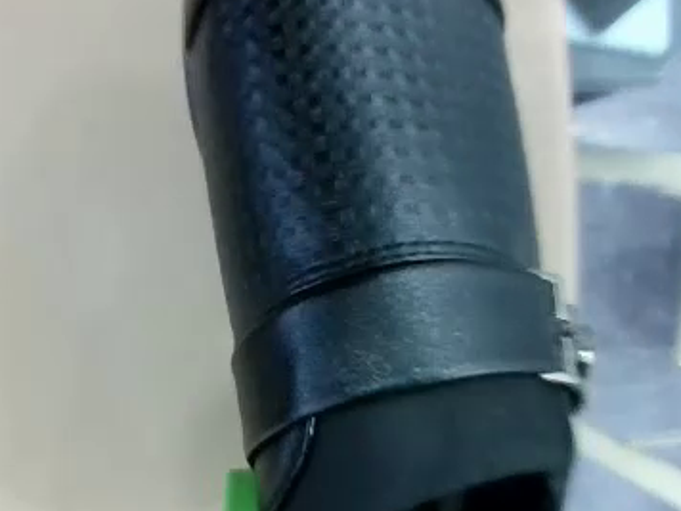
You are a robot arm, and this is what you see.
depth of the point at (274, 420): 0.114 m
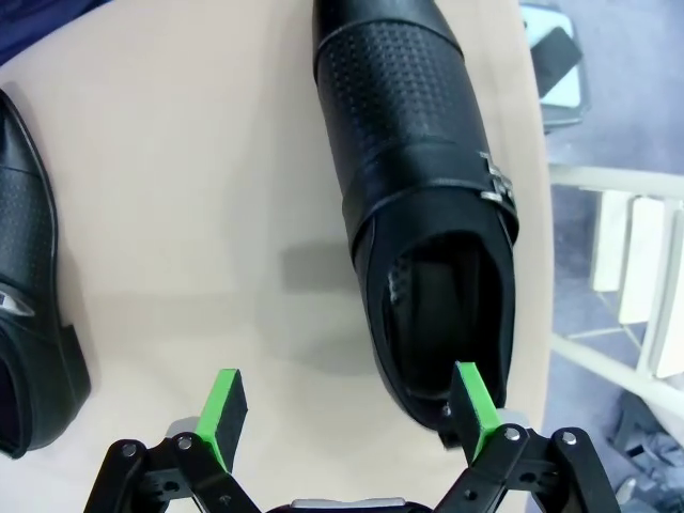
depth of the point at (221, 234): 0.233 m
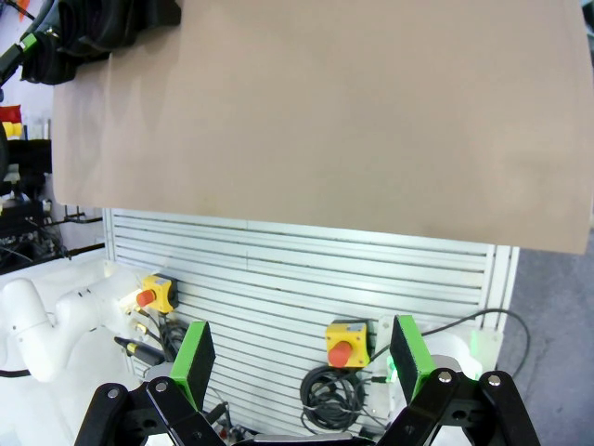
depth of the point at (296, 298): 0.683 m
